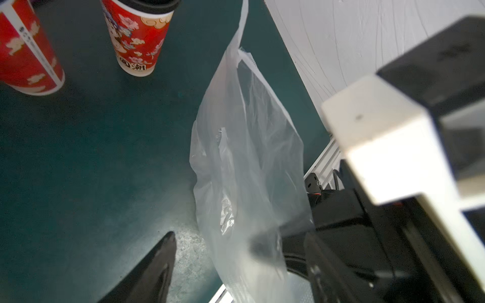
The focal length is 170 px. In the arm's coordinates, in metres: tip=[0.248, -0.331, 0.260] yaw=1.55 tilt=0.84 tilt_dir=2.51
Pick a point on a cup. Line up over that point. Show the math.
Cup: at (137, 19)
Where the gripper would land: (165, 201)
Gap right in the picture ≈ -0.064 m
Gap up in the picture ≈ 0.187 m
Picture right, in the arm's axes = (cos(yaw), sin(yaw)) = (cos(1.55), sin(1.55)) = (0.021, 1.000)
Picture up, in the arm's axes = (-sin(yaw), cos(yaw)) = (-1.000, 0.021)
Move = gap right · picture right + gap up · picture up = -0.064 · (0.021, 1.000) + 0.187 · (-1.000, 0.021) = (-0.188, -0.060) m
New position = tip + move = (0.248, -0.331) + (-0.188, -0.060) = (0.060, -0.391) m
Length of the move = √((-0.188)² + (-0.060)²) = 0.197 m
Lined up before the move (within 0.02 m)? 0.197 ≥ 0.02, so no
